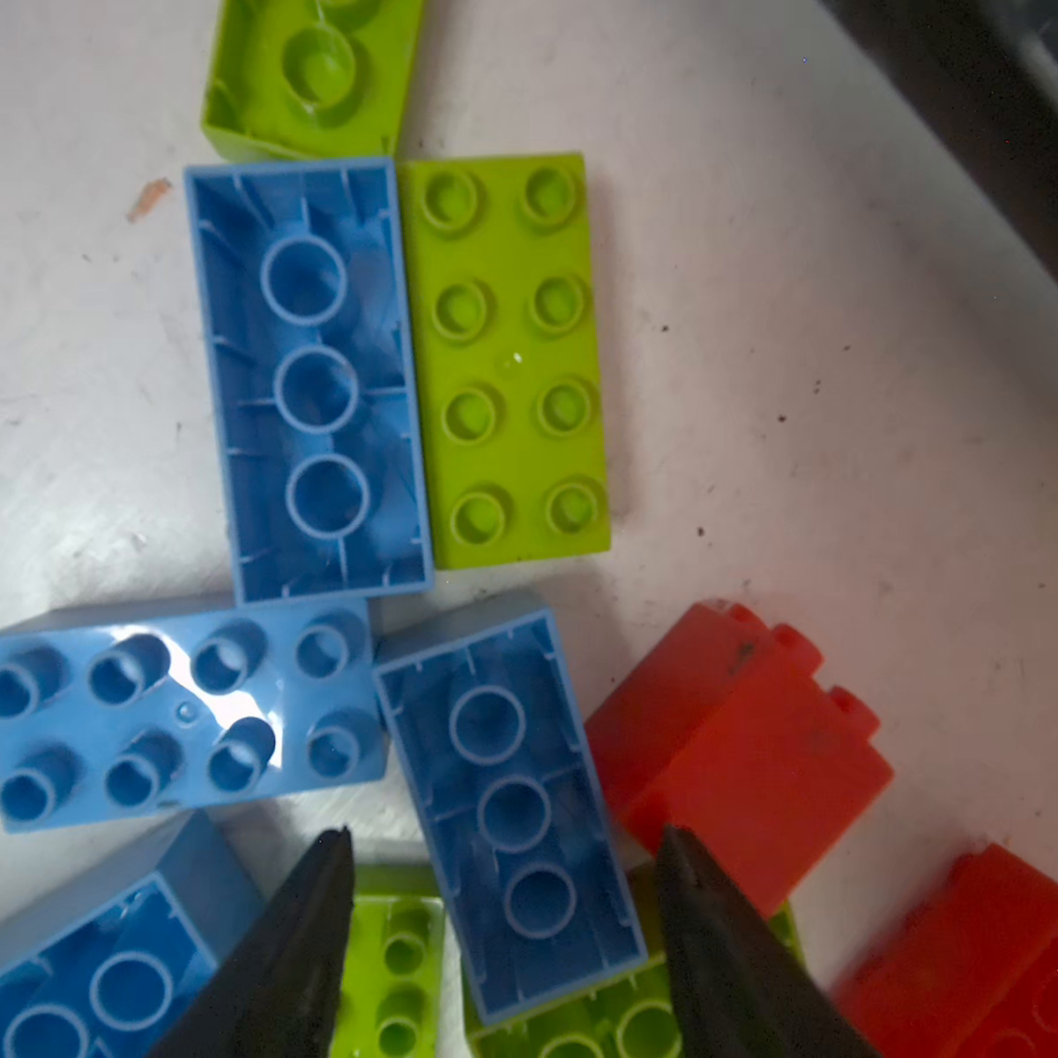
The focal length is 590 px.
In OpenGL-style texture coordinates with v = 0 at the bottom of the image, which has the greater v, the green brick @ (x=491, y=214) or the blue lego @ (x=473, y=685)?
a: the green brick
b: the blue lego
a: the green brick
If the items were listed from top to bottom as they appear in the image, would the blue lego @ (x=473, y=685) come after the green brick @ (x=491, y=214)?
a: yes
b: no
a: yes
